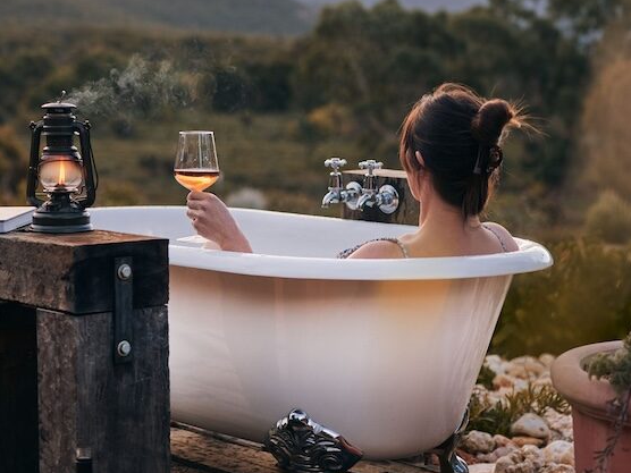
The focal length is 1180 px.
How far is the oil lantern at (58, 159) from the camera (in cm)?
259.2
